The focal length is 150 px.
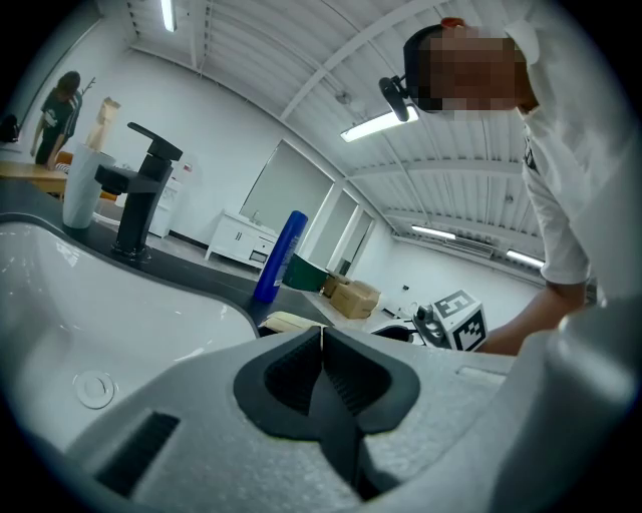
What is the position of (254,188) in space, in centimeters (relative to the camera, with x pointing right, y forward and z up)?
(-127.6, 263.0, 122.7)

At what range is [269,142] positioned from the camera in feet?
8.008

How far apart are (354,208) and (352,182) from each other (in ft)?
2.729

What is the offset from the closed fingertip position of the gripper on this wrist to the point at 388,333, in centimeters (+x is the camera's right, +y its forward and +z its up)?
(10.9, 12.3, -8.6)

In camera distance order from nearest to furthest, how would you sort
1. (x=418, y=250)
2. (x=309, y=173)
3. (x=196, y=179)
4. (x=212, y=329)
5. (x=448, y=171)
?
(x=212, y=329)
(x=448, y=171)
(x=196, y=179)
(x=309, y=173)
(x=418, y=250)

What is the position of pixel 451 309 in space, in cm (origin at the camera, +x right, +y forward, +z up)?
(18.8, 17.2, -8.1)

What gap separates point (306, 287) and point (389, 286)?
3.127 meters

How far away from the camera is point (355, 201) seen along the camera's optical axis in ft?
13.413

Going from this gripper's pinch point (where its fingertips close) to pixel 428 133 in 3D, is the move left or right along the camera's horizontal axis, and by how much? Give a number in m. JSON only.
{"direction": "right", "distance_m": 1.443}

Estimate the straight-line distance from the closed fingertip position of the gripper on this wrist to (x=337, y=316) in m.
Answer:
2.668

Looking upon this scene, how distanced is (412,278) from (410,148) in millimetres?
3693

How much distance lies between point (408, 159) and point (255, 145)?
2.750 meters

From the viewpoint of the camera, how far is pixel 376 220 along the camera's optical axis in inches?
177.54

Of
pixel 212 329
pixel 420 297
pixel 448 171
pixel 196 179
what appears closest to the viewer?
pixel 212 329

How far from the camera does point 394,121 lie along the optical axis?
1307mm

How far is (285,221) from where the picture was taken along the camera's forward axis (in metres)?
3.172

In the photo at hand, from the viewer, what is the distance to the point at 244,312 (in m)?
0.213

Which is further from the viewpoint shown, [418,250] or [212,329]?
[418,250]

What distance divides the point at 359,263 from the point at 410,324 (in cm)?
446.4

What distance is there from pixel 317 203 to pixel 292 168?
96.7 cm

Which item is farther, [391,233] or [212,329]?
[391,233]

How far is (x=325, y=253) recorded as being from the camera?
406.3 cm

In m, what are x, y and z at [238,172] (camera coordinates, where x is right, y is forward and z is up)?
(-1.489, 2.340, 1.444)

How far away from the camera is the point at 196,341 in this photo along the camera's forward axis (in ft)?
0.412

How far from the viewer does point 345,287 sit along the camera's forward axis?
2.937 m

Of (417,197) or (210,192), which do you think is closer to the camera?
(210,192)

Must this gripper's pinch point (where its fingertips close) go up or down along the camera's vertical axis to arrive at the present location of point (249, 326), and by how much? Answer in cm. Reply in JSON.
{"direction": "down", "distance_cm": 5.1}
